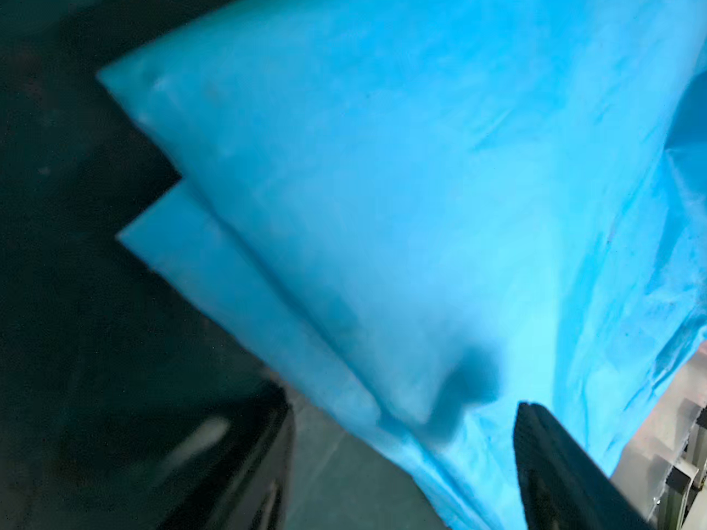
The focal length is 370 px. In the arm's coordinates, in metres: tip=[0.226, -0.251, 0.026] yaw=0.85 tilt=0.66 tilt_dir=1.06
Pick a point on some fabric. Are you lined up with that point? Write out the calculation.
Fabric: pixel (456, 132)
Where the gripper would land if it went straight down: (394, 413)
Error right in the picture ≈ 0.009 m
Error up in the picture ≈ 0.070 m
Picture right, in the arm's axes = (cos(yaw), sin(yaw)) = (cos(0.85), sin(0.85)) = (0.660, 0.751)
Picture up, in the arm's axes = (-sin(yaw), cos(yaw)) = (-0.751, 0.660)
Move = error right * picture right + error up * picture up = 0.009 * (0.660, 0.751) + 0.070 * (-0.751, 0.660) = (-0.047, 0.053) m
Goal = tip + move = (0.226, -0.251) + (-0.047, 0.053) = (0.179, -0.198) m
Length of the move = sqrt((-0.047)^2 + 0.053^2) = 0.071 m
Lined up (within 0.02 m)? 0.071 >= 0.02, so no
